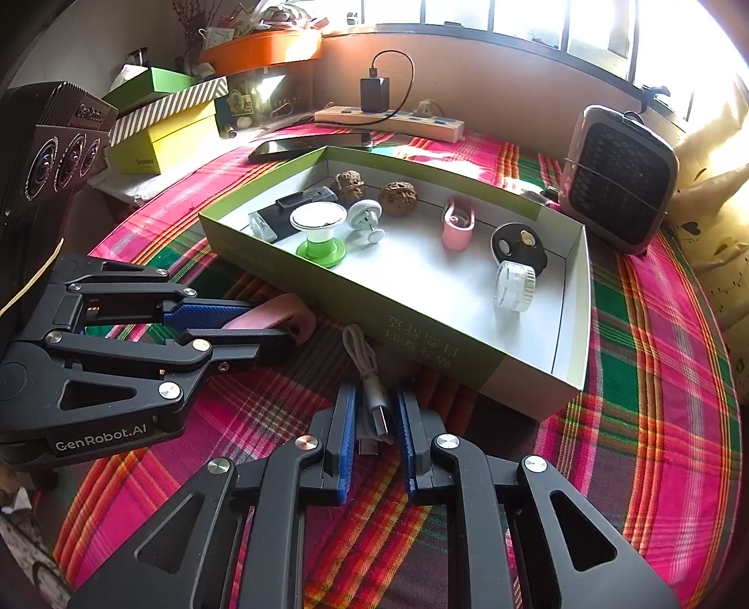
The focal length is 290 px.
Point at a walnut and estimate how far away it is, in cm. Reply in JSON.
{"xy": [399, 197], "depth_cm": 20.1}
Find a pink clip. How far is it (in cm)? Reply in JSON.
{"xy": [458, 219], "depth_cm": 19.4}
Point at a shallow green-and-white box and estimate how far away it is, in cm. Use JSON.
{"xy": [422, 299], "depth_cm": 16.4}
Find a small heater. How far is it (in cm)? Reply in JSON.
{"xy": [599, 195], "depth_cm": 19.2}
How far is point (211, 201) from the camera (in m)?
0.26
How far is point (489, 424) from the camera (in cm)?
11.8
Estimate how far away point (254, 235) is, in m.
0.20
